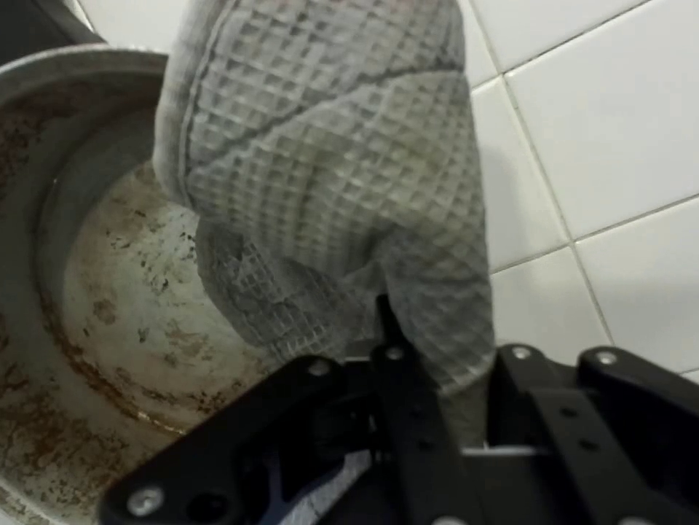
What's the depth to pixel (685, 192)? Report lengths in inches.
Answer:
Approximately 12.5 in.
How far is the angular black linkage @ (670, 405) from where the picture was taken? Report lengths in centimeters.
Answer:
Roughly 10.8 cm.
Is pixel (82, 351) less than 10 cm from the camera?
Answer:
no
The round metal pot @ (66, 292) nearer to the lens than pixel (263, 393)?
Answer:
no
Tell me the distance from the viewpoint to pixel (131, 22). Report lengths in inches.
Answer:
It's 13.8 in away.
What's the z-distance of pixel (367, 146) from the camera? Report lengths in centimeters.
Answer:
About 11.0 cm.
